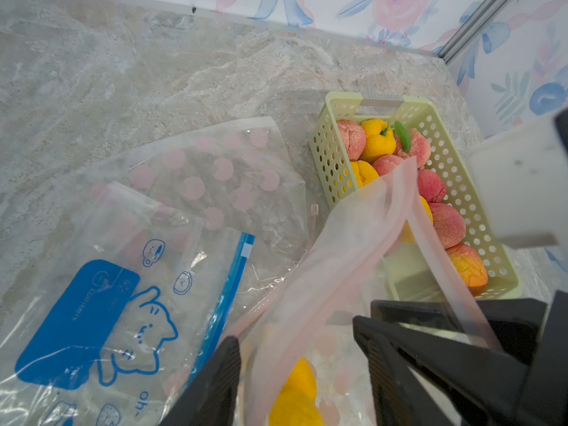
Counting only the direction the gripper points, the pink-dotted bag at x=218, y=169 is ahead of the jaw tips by 9.5 inches.
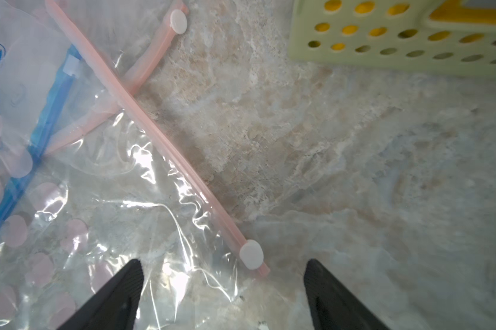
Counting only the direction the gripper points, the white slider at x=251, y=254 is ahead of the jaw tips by 1.4 inches.
